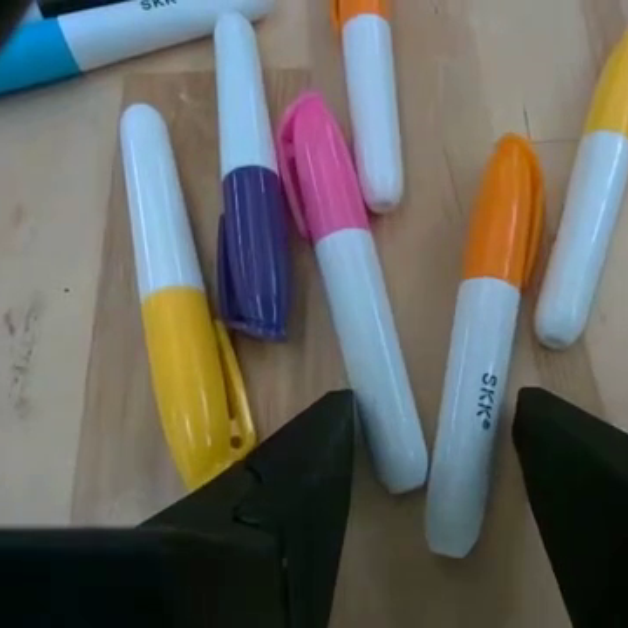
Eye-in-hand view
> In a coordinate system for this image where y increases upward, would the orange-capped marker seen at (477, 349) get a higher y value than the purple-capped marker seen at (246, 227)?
no
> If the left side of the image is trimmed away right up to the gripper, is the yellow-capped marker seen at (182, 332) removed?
yes
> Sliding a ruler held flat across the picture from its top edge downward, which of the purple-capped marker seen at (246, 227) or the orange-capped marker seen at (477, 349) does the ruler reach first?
the purple-capped marker
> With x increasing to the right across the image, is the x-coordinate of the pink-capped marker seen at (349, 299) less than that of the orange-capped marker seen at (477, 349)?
yes
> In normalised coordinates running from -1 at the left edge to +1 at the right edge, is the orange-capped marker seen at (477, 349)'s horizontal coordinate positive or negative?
positive
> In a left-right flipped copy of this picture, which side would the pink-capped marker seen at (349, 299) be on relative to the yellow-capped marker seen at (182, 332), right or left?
left
